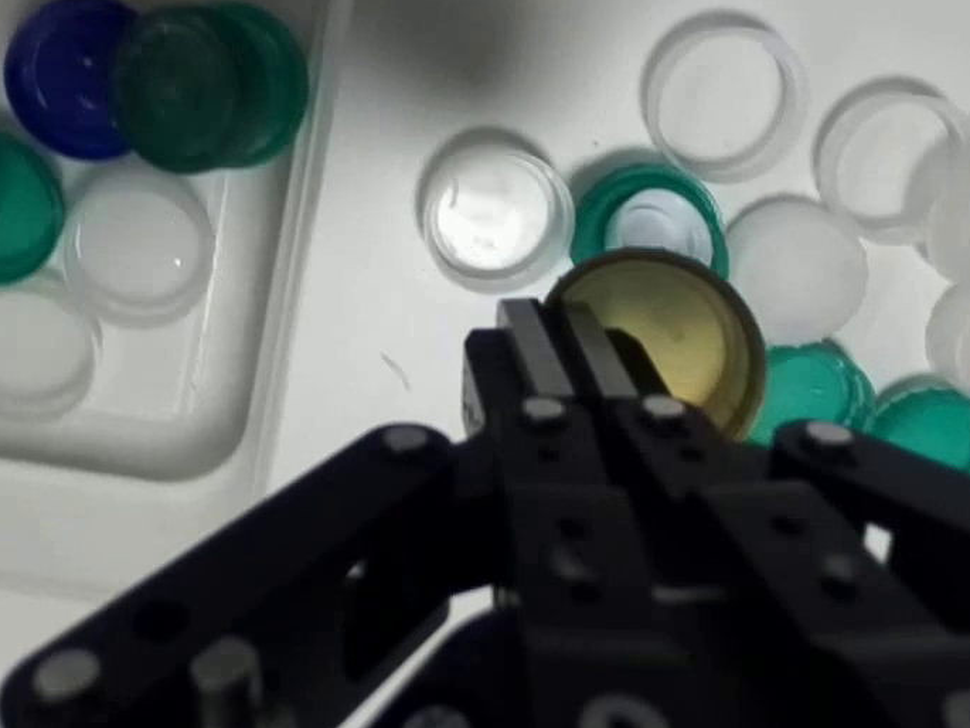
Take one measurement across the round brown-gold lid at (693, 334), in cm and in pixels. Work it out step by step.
Real size: about 3.7 cm
Endpoints: (589, 259), (765, 385)
Size in the image = sqrt((765 - 589)^2 + (385 - 259)^2) = 216 px
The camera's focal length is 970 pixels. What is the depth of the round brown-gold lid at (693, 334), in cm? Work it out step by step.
Depth = focal length * real size / size in the image = 970 * 3.7 / 216 = 16.6 cm
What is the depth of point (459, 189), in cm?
26.1
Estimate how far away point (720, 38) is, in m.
0.25
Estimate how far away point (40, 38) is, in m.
0.23
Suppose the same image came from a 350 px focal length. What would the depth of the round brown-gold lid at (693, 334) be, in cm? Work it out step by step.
Depth = focal length * real size / size in the image = 350 * 3.7 / 216 = 6.0 cm
